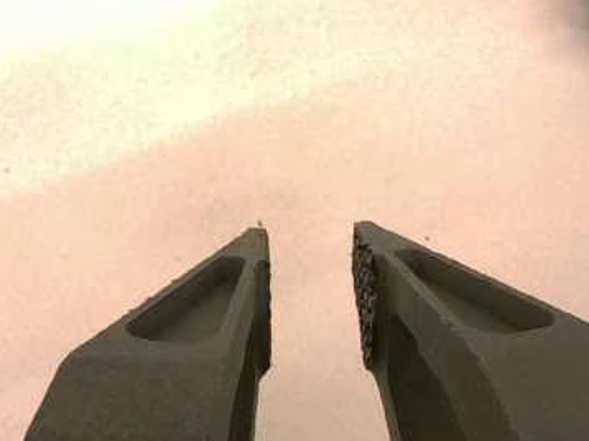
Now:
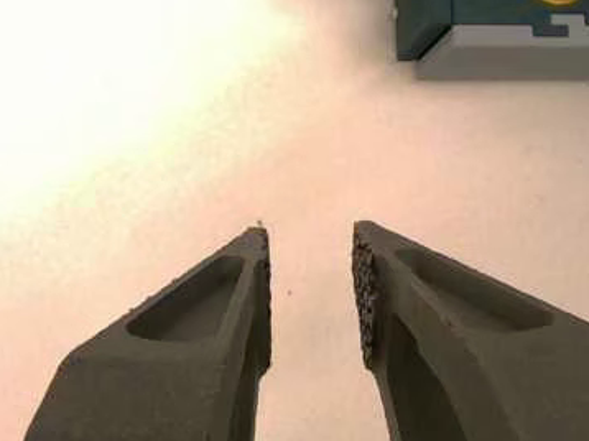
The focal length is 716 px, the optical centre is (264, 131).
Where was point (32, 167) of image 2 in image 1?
[191, 46]
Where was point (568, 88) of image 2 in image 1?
out of view
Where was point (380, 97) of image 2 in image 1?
[559, 63]
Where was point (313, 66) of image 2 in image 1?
[503, 12]
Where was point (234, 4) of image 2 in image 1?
out of view
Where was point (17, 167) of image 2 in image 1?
[175, 43]
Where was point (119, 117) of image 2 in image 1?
[292, 16]
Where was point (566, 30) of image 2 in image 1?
out of view
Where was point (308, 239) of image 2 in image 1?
[457, 189]
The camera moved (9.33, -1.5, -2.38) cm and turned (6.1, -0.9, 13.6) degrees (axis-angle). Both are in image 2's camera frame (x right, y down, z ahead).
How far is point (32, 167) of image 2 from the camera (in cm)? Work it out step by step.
Match in image 1: (191, 46)
Lens distortion: small
Corrected for the turn = (191, 46) rotated by (-6.1, 0.9, -13.6) degrees = (194, 140)
Parallax in x = 194 - 32 = 162 px
Pixels from centre = 194 - 264 = -70 px
Depth = (focal length * move right - pixels from centre * move ahead) / parallax = (716 * 9.33 - (-70) * (-2.38)) / 162 = (6680.28 - 166.6) / 162 = 6513.68 / 162 = 40.2 cm
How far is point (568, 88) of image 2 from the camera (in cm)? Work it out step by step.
Match in image 1: out of view, so can't triangulate
Estimated depth ≈ 41.5 cm
